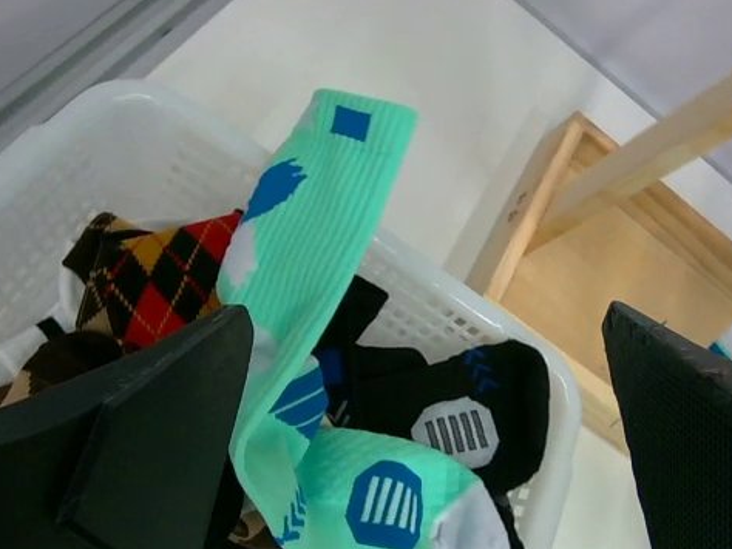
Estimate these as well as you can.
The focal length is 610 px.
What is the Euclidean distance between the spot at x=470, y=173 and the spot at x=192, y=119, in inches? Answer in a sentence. Measured in 3D, the distance from the spot at x=470, y=173 to the spot at x=192, y=119 is 10.7 inches.
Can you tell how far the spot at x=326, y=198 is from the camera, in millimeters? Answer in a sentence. Seen from the camera, the spot at x=326, y=198 lies at a depth of 316 millimeters.
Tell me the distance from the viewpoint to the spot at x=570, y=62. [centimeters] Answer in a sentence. The estimated depth of the spot at x=570, y=62 from the camera is 63.5 centimeters.
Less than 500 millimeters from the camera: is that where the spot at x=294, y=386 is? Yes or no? yes
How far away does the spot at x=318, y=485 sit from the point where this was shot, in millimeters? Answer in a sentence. Along the camera's viewing axis, the spot at x=318, y=485 is 327 millimeters out.
